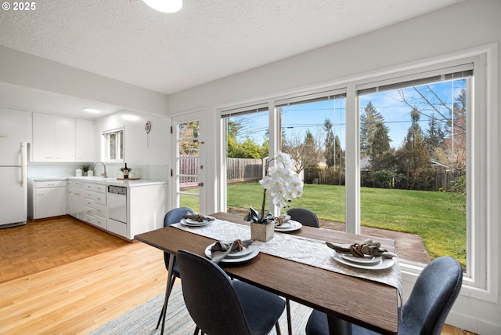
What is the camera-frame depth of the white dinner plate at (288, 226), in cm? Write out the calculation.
Edge pixels: (274, 229), (301, 224)
Actual size across the line of sight ~ 20.5 cm
Size in the image = sqrt((301 - 274)**2 + (229 - 224)**2) = 27 px
Focal length ~ 220 px
Distance from the camera = focal length * actual size / size in the image = 220 * 20.5 / 27 = 167.0 cm
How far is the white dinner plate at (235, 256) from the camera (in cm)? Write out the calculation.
Edge pixels: (204, 252), (259, 253)
Actual size across the line of sight ~ 27.0 cm
Size in the image = sqrt((259 - 204)**2 + (253 - 252)**2) = 55 px
Distance from the camera = focal length * actual size / size in the image = 220 * 27.0 / 55 = 108.0 cm
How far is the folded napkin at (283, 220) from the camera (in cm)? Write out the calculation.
Edge pixels: (275, 225), (290, 216)
Actual size across the line of sight ~ 13.6 cm
Size in the image = sqrt((290 - 275)**2 + (225 - 216)**2) = 17 px
Distance from the camera = focal length * actual size / size in the image = 220 * 13.6 / 17 = 176.0 cm
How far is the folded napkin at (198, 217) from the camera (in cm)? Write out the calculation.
Edge pixels: (184, 214), (214, 220)
Actual size across the line of sight ~ 23.7 cm
Size in the image = sqrt((214 - 184)**2 + (220 - 214)**2) = 31 px
Distance from the camera = focal length * actual size / size in the image = 220 * 23.7 / 31 = 168.2 cm
